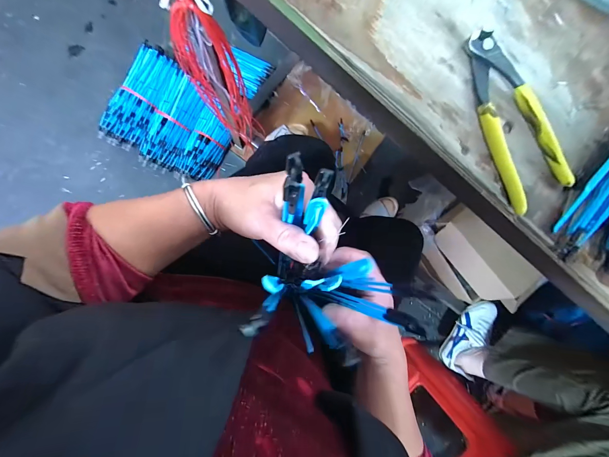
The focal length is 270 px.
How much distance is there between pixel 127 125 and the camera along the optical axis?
84.5 centimetres

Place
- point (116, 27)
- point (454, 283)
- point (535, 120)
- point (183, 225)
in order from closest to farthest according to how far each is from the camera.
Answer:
point (183, 225) → point (535, 120) → point (454, 283) → point (116, 27)

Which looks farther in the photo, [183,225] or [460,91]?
[460,91]

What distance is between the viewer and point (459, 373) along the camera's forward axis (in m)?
0.841

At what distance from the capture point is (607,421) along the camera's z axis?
19.17 inches

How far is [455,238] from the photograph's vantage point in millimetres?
846

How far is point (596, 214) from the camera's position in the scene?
26.2 cm

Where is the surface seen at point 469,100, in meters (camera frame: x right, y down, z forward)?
(0.153, -0.119, 0.253)

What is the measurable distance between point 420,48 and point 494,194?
0.151 meters

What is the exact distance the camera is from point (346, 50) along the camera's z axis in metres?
0.235

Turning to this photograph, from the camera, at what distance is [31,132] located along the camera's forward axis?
92.0 cm

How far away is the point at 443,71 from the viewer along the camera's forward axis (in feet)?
0.825

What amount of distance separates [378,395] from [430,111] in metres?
0.281

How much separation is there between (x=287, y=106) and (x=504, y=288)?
0.922m

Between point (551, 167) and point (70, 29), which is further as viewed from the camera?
point (70, 29)

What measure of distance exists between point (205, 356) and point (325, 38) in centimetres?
26.0

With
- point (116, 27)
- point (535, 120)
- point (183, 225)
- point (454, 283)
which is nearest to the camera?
point (183, 225)

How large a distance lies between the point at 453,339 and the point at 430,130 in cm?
88.5

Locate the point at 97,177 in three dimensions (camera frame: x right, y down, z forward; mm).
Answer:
(-699, -174, 923)

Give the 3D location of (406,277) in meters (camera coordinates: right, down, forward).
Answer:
(0.178, 0.085, 0.477)

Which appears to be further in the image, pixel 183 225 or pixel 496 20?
pixel 496 20

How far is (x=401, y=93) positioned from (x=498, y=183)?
0.125 metres

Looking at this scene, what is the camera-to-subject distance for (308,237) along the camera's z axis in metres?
0.185
